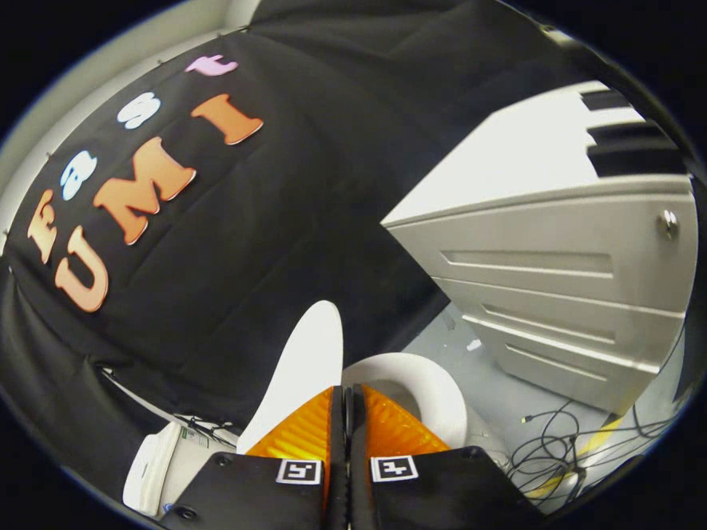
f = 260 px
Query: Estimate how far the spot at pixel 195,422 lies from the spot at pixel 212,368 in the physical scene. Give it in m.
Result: 0.534 metres
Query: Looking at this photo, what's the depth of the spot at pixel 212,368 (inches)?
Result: 38.4 inches
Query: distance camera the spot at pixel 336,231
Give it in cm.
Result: 107.7 centimetres
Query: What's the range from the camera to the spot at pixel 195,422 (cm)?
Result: 97.5 centimetres
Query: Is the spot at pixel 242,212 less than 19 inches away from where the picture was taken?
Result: No
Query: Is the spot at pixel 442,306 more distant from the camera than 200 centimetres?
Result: No
